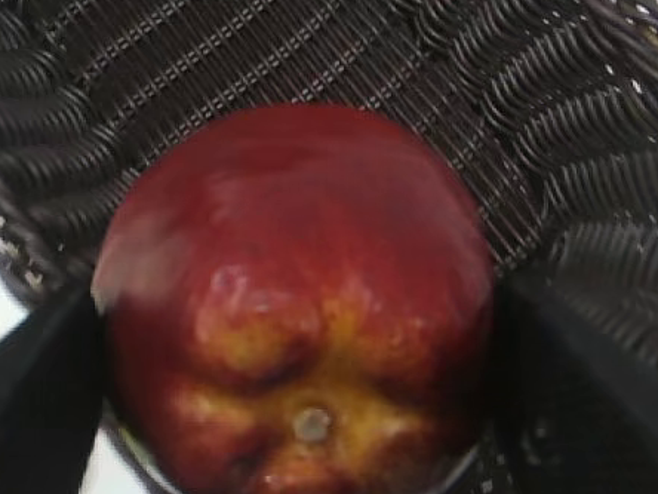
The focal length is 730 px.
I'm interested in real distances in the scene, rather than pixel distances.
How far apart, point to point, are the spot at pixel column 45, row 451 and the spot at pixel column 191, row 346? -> 2.3 cm.
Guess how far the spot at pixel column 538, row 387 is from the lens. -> 10.4 cm.
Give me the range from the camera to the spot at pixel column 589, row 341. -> 9.9 cm.
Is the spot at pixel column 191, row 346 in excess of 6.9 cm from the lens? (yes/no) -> Yes.
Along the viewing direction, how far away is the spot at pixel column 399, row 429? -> 10.1 cm.
